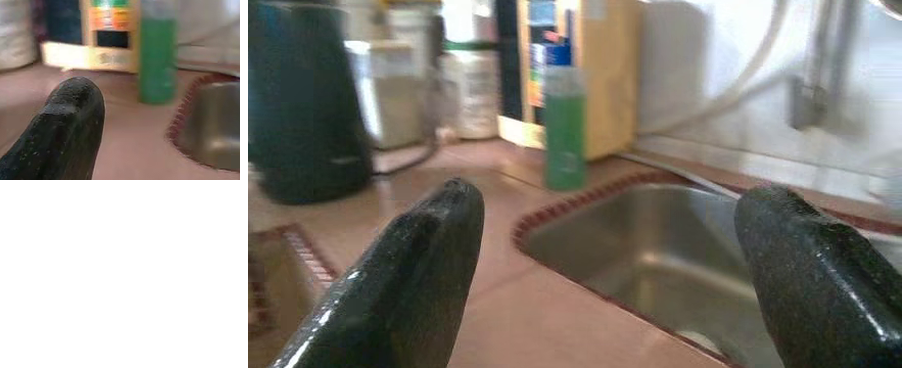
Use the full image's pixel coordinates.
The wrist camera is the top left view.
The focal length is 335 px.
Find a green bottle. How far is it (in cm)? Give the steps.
Location: (156, 46)
Opposite edges: (140, 37), (175, 38)
Apparent size = sqrt((175 - 140)**2 + (38 - 37)**2) = 35 px
Actual size ~ 5.2 cm
Distance from the camera = focal length * actual size / apparent size = 335 * 5.2 / 35 = 49.8 cm
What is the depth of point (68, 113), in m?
0.078
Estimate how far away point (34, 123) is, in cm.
7.5
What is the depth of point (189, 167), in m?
0.362
